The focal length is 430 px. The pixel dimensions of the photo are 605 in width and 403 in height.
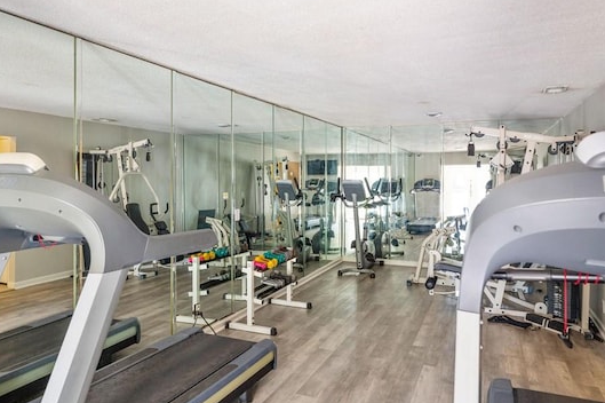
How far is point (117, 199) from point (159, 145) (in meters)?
0.62

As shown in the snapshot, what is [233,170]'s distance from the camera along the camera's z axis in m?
4.61

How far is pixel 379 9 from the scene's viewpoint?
2.19 metres

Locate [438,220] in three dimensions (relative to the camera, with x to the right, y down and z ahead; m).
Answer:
(2.25, 0.31, 7.07)

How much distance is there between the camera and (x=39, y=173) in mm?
1659

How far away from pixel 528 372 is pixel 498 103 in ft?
10.00

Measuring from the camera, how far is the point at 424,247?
5.79 metres

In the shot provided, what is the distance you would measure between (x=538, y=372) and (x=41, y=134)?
3.92 m

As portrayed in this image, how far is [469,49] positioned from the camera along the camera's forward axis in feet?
9.43

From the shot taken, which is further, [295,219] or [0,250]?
[295,219]

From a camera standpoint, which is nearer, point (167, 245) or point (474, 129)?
point (167, 245)

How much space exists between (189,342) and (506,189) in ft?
8.32

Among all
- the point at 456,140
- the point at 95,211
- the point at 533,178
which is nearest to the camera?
the point at 533,178

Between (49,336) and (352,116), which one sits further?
(352,116)

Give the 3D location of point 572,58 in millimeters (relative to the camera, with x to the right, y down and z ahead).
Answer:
(1944, -1027, 3070)

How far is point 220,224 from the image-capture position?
4.44 metres

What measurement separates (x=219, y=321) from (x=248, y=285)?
0.48 metres

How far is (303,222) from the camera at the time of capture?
6518 mm

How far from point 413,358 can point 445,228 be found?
2881mm

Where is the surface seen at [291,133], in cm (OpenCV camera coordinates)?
(-16, -95, 591)

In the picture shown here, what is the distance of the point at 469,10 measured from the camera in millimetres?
2203

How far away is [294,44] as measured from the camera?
9.06ft

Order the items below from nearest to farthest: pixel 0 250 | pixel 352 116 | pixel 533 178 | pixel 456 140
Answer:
pixel 533 178, pixel 0 250, pixel 352 116, pixel 456 140
